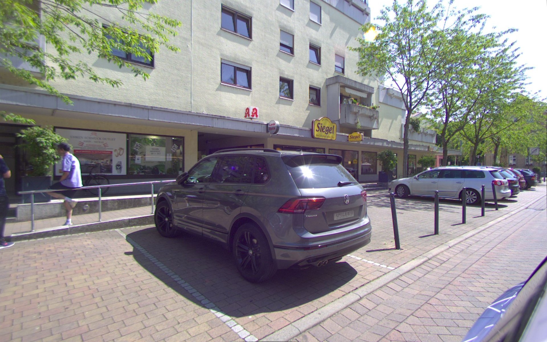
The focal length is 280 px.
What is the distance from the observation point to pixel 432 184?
12.4m

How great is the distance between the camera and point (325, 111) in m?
19.5

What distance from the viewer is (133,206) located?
8.43 m

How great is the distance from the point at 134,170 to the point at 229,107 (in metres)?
5.41

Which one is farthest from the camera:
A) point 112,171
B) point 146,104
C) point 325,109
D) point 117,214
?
point 325,109

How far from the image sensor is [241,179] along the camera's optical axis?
155 inches

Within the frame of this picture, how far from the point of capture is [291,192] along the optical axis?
3230 millimetres

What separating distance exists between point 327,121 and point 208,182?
41.7ft

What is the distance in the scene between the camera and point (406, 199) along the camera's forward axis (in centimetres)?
1243

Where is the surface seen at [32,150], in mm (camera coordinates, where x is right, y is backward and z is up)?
(-6069, -7243, 430)

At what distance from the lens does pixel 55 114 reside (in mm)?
9381

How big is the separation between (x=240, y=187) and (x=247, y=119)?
11.8 meters

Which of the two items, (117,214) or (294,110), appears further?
(294,110)

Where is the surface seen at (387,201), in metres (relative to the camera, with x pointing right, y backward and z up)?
(4.77, -11.51, -1.32)

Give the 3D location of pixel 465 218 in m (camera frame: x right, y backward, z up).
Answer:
(5.45, -7.87, -1.35)

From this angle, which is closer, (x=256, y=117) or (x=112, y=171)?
(x=112, y=171)

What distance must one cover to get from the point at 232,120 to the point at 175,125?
2384mm

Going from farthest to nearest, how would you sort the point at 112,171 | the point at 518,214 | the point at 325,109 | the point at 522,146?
the point at 522,146
the point at 325,109
the point at 112,171
the point at 518,214

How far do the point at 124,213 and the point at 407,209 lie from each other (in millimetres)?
8666

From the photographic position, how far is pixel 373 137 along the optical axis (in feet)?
77.3

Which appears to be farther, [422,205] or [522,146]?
[522,146]

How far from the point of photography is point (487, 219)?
7765 mm

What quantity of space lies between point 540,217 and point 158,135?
13.7 m
